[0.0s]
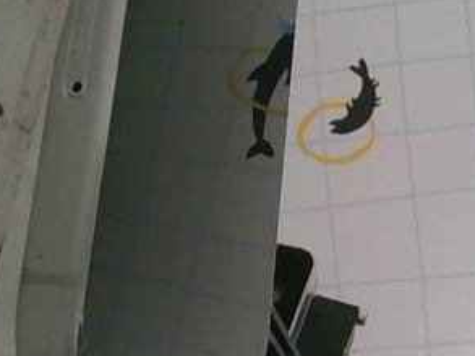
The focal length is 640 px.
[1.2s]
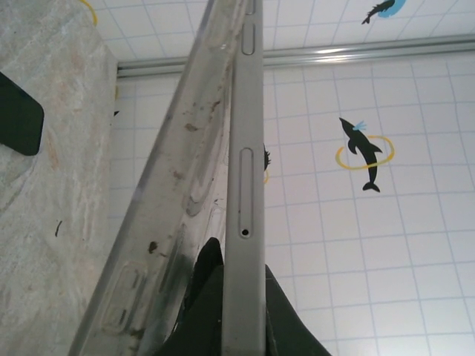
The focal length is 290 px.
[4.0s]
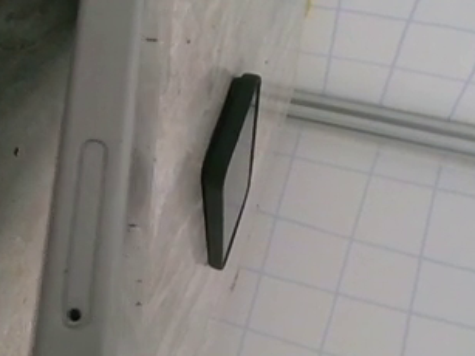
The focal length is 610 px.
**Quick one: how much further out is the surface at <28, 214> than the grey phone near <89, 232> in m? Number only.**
0.060

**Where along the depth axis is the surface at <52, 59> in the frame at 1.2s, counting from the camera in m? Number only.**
0.430

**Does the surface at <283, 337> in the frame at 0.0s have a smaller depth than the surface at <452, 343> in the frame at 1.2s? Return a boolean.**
true

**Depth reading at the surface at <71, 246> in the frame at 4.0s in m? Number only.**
0.070

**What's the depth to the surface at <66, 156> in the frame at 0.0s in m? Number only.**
0.070

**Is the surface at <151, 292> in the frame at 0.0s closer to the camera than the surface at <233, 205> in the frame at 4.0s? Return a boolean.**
true

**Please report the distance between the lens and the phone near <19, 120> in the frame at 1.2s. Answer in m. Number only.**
0.346

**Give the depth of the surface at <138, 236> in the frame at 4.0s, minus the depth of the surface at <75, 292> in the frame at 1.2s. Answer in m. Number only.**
-0.225

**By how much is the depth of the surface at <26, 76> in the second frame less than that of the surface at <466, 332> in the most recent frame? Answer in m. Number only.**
0.343

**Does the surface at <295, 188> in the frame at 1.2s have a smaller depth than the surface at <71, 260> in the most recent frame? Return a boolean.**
false

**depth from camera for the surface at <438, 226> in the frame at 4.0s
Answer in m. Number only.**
0.773

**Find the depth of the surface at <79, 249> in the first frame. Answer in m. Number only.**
0.069

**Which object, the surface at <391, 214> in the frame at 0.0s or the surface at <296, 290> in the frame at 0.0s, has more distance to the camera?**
surface at <391, 214> in the frame at 0.0s

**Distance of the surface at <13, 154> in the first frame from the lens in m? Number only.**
0.070

